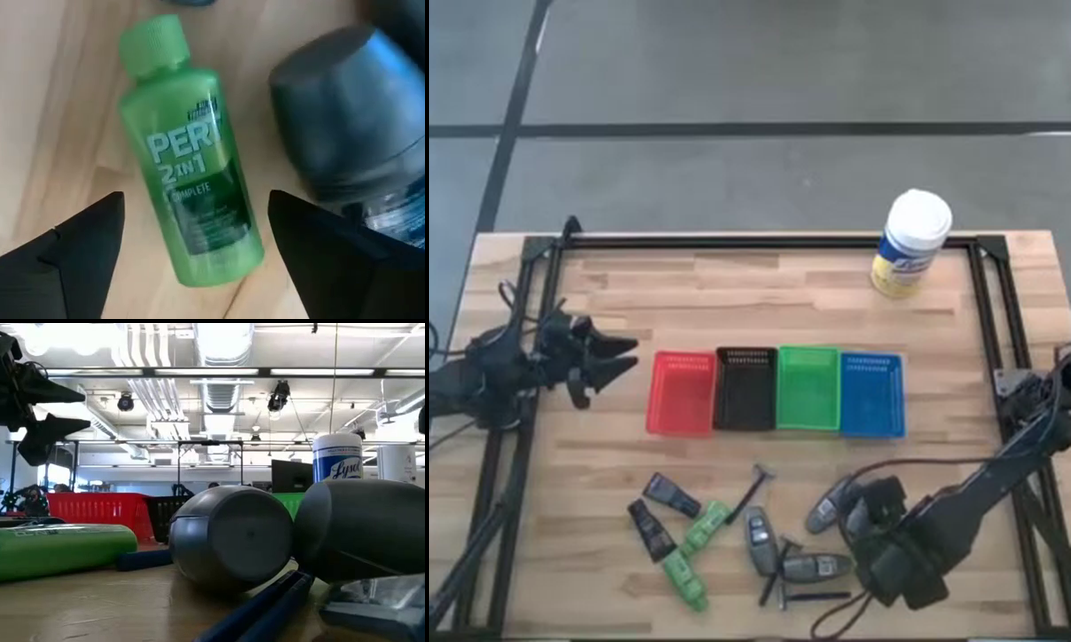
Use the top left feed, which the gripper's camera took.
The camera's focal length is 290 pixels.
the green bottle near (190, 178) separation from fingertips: 2.3 centimetres.
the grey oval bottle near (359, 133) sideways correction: Right by 4.3 centimetres.
